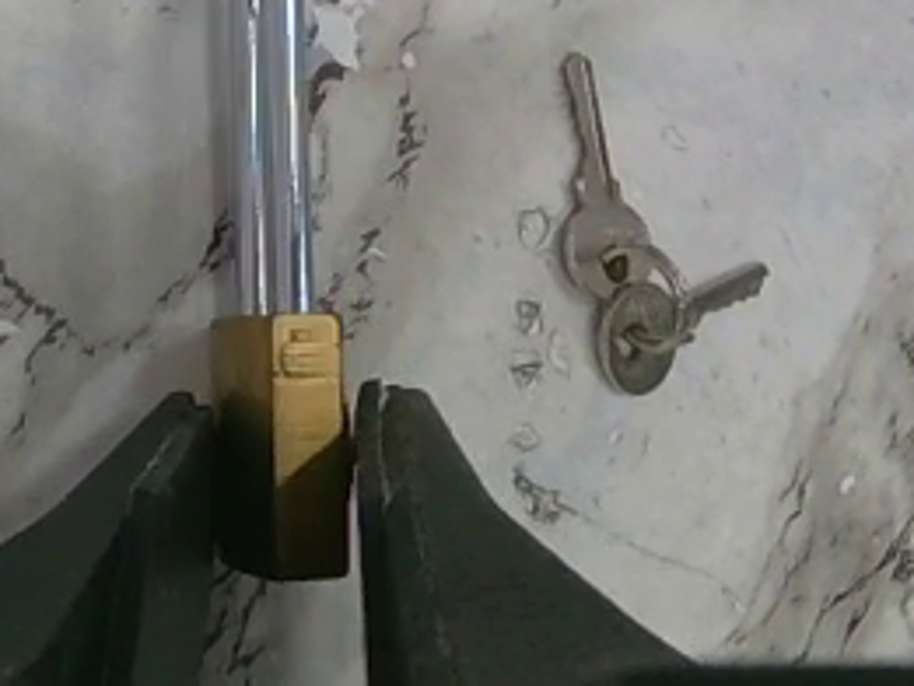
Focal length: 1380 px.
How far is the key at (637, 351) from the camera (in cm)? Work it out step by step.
Actual size ≈ 1.6 cm
Edge pixels: (637, 281), (637, 393)
Apparent size = 393 - 281 = 112 px
Distance from the camera = focal length × actual size / apparent size = 1380 × 1.6 / 112 = 19.7 cm
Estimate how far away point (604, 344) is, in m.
0.185
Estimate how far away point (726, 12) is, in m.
0.204
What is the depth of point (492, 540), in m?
0.098
